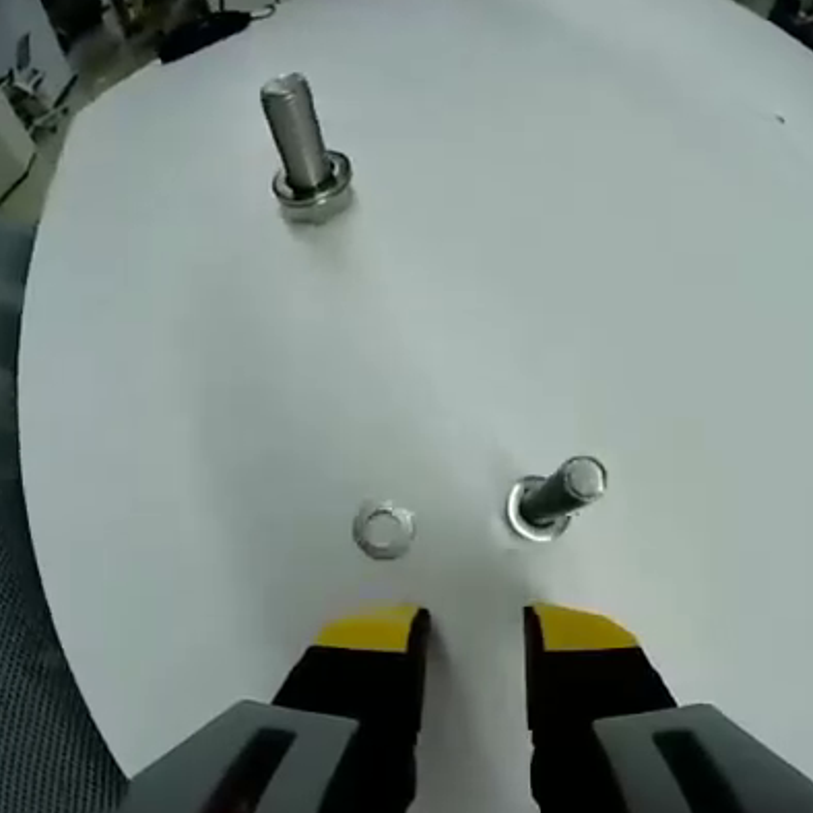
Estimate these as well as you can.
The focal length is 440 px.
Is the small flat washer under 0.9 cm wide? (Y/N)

N

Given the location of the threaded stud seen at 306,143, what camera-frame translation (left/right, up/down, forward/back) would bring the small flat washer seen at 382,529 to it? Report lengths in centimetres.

3.7 to the left; 14.5 up; 0.7 forward

